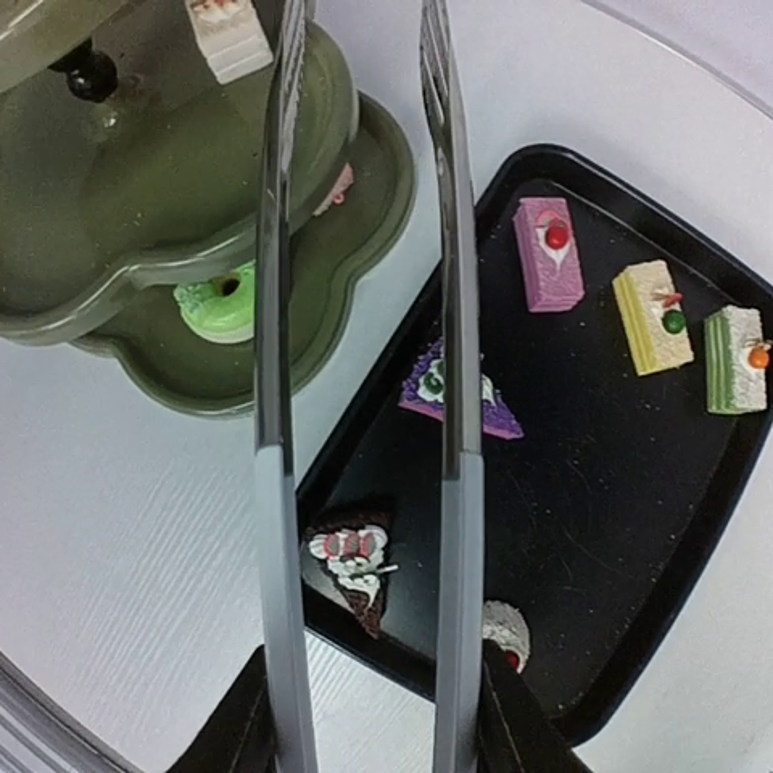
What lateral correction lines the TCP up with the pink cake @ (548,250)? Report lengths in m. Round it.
0.10 meters to the right
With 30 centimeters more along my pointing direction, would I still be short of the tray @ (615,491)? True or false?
false
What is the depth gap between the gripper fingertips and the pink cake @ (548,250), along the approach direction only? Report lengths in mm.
250 millimeters
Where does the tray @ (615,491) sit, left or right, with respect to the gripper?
right
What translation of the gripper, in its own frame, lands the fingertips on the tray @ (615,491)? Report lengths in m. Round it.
0.15 meters to the right, then 0.11 meters down, then 0.20 meters forward
